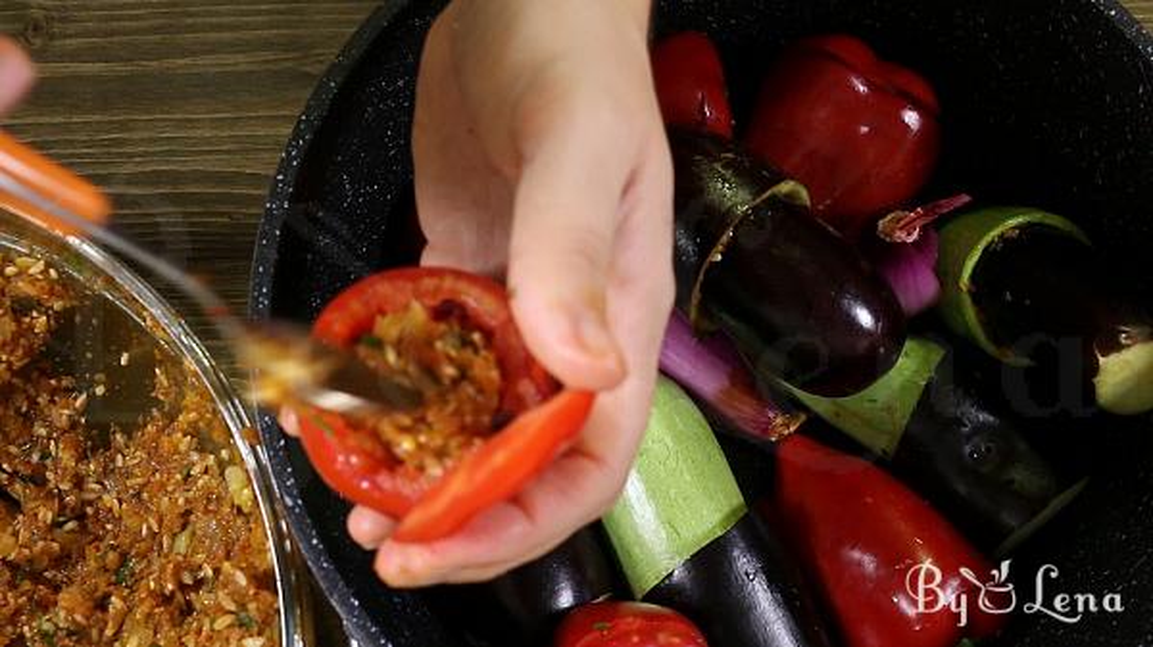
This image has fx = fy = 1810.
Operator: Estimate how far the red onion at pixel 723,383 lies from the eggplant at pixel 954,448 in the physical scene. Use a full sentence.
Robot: Measured point to point, the eggplant at pixel 954,448 and the red onion at pixel 723,383 are 3.2 inches apart.
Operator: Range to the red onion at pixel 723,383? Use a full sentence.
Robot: The image puts the red onion at pixel 723,383 at a depth of 24.4 inches.
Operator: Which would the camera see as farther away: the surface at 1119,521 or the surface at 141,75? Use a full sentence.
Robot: Of the pair the surface at 1119,521 and the surface at 141,75, the one farther out is the surface at 141,75.
